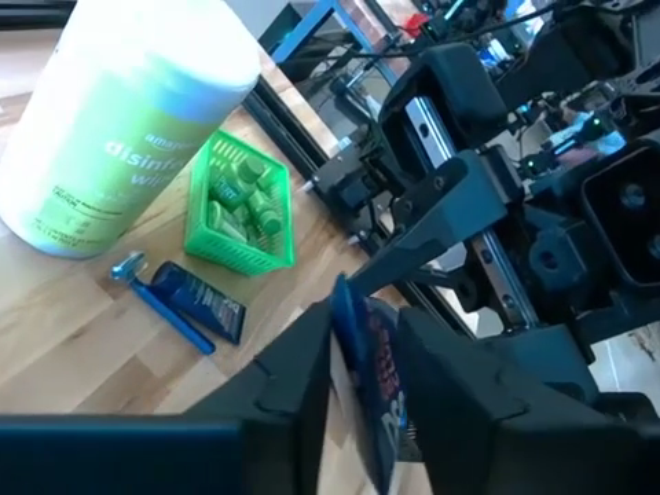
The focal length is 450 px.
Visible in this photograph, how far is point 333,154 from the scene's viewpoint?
0.79 metres

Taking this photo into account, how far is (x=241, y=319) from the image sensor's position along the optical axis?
45.6cm

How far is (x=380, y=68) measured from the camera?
1.64 metres

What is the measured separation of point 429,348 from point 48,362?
0.33m

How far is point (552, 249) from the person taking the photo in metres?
0.17

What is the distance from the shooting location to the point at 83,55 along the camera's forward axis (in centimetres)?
24.5

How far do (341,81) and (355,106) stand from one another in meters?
0.20

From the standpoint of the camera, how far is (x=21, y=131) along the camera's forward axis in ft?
0.99

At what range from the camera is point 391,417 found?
99mm

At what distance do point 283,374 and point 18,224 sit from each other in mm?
353

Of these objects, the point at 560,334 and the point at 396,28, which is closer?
the point at 560,334

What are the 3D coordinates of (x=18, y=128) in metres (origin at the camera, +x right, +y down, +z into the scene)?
(-0.220, -0.084, 0.308)

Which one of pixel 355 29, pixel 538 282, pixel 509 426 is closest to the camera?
pixel 509 426

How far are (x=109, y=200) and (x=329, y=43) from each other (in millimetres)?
2112

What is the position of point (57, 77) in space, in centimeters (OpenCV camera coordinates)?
(-16.4, -10.2, 26.3)

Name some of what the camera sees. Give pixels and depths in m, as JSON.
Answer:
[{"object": "razor", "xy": [168, 308], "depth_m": 0.398}]

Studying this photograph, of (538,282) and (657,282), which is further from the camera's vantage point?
(538,282)

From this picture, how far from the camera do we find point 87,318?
351 millimetres
